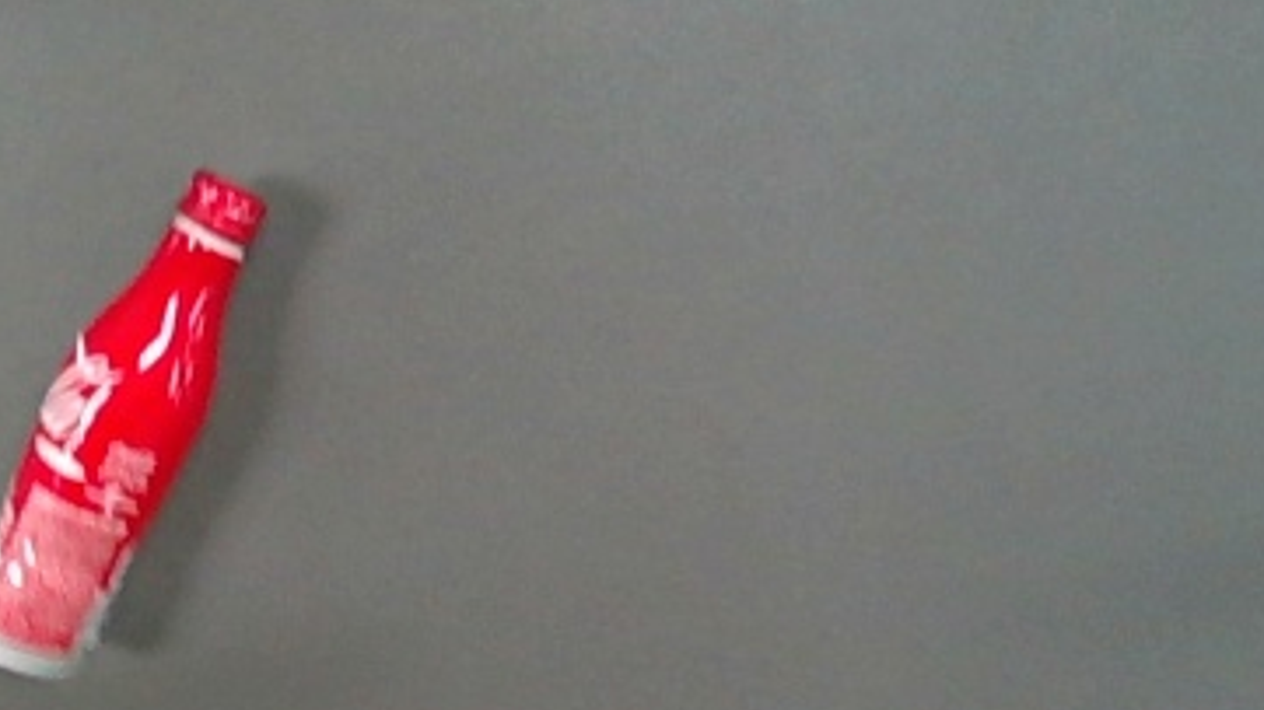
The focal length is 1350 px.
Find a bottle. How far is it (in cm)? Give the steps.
Location: (127, 407)
Opposite edges: (0, 661), (233, 187)
Apparent span = √((233 − 0)² + (661 − 187)²) = 528 px
True span ≈ 19.0 cm
Depth = focal length × true span / apparent span = 1350 × 19.0 / 528 = 48.6 cm
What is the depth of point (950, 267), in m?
0.50
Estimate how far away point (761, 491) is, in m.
0.52
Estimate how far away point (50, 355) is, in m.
0.50
